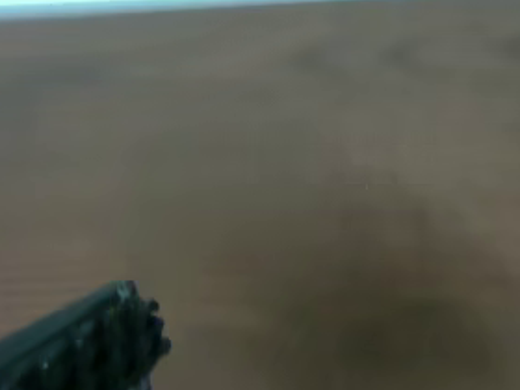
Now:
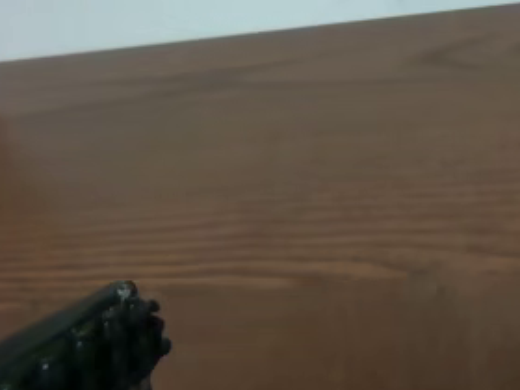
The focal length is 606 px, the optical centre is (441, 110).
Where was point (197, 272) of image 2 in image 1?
hidden
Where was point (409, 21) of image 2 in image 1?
[282, 2]
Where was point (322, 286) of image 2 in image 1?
[205, 333]
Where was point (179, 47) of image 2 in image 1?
[29, 15]
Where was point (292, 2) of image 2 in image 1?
out of view
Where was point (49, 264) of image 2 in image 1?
out of view
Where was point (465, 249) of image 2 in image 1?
[331, 293]
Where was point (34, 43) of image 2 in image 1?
out of view
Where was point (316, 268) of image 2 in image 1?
[199, 313]
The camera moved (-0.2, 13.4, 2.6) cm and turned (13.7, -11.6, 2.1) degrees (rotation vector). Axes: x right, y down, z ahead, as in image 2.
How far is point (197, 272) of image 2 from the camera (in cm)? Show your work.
Same point in image 1: hidden, so can't triangulate
Depth ≈ 34.2 cm
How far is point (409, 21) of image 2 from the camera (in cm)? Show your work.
Same point in image 1: (282, 2)
Lens distortion: small
Without the rotation = (282, 2) rotated by (-13.7, 11.6, -2.1) degrees = (409, 153)
Disparity in y = 153 - 21 = 132 px
Pixels from centre = 153 - 110 = 43 px
Depth = (focal length × move down - pixels from centre × move ahead) / disparity = (606 × 13.4 - 43 × 2.6) / 132 = (8120.4 - 111.8) / 132 = 8008.6 / 132 = 60.7 cm
